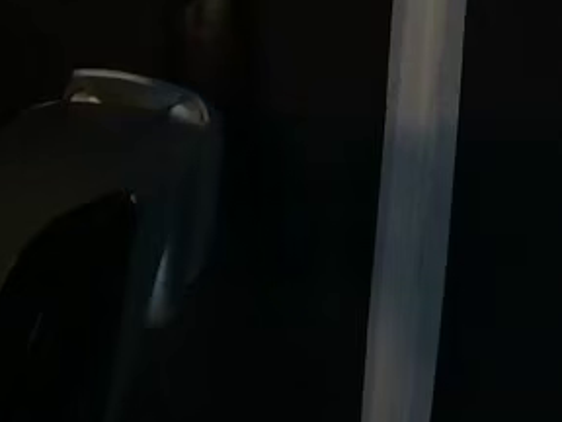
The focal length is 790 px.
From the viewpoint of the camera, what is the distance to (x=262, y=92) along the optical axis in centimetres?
64.8

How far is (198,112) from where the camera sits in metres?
0.30

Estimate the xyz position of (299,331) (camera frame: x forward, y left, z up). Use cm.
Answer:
(72.0, -1.7, -10.4)

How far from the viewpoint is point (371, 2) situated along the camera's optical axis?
625 mm

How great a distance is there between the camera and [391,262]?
2.304 feet

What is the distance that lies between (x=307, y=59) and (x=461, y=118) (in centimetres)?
14.0

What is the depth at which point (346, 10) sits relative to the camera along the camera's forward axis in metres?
0.63

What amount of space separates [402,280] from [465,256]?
0.192 ft

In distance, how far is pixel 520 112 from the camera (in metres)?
0.66

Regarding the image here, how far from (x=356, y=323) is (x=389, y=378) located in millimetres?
62

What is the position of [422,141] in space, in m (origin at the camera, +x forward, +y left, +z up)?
(0.665, -0.120, 0.059)

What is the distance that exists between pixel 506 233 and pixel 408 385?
165 millimetres

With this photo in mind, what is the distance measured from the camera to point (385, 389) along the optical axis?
73.9cm

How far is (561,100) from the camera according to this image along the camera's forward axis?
653mm

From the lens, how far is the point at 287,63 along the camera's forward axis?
2.103ft

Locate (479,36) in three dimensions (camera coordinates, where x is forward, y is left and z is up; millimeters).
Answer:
(635, -164, 143)

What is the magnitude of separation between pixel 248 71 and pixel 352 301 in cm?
22.4

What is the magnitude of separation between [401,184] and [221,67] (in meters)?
0.18
